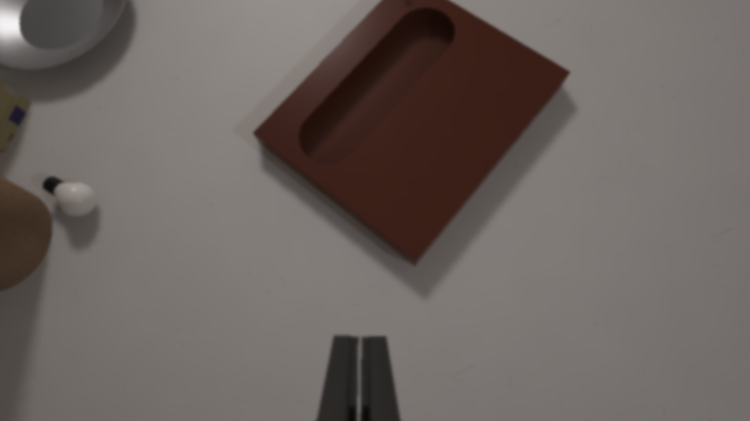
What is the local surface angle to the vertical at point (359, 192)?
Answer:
90 deg.
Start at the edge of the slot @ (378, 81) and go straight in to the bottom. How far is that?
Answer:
1.8 cm.
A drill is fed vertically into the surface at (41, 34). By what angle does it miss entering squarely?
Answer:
0 deg.
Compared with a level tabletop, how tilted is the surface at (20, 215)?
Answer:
87 deg.
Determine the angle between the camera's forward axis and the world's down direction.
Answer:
19 deg.
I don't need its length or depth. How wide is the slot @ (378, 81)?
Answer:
5.1 cm.
